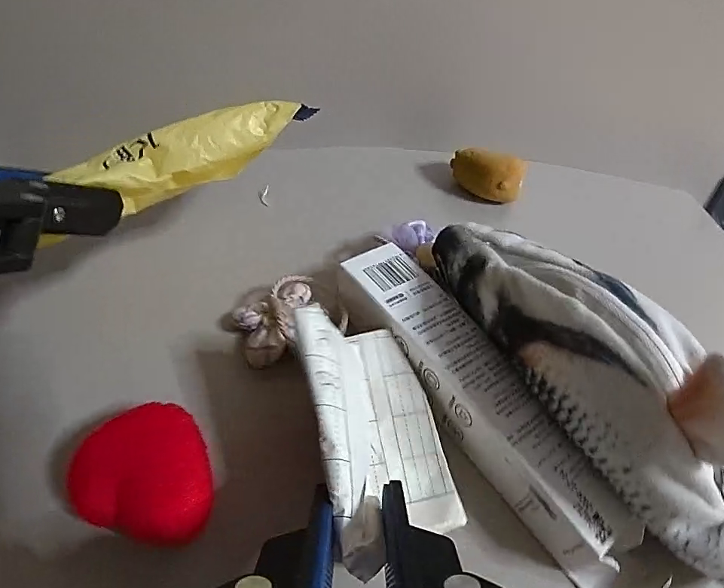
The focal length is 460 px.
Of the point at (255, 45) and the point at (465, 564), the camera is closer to the point at (465, 564).
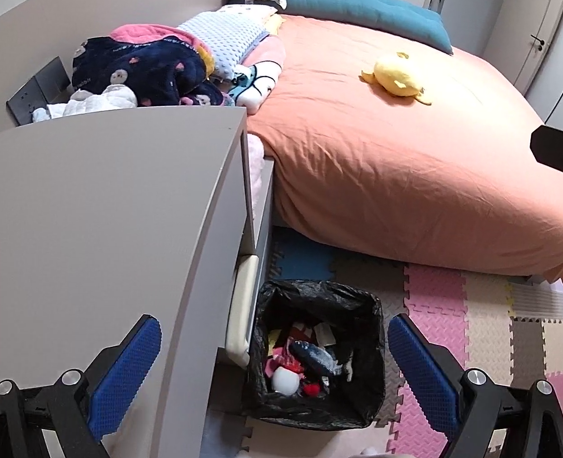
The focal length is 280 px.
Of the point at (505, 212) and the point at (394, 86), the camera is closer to the point at (505, 212).
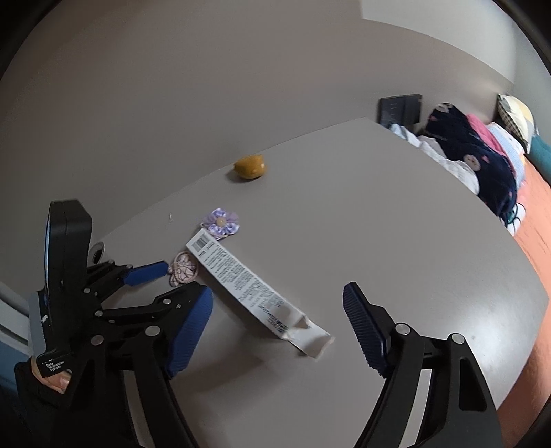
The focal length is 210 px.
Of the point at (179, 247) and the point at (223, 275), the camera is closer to the point at (223, 275).
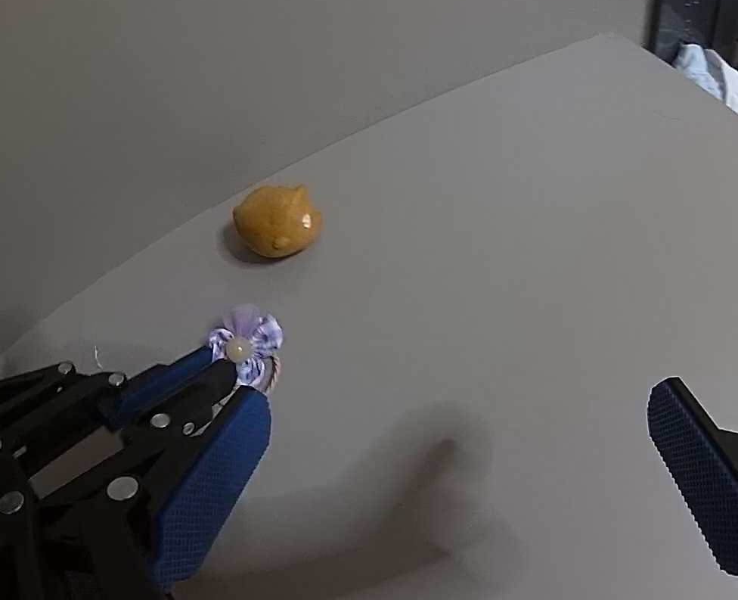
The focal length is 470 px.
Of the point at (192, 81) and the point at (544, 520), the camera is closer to the point at (544, 520).
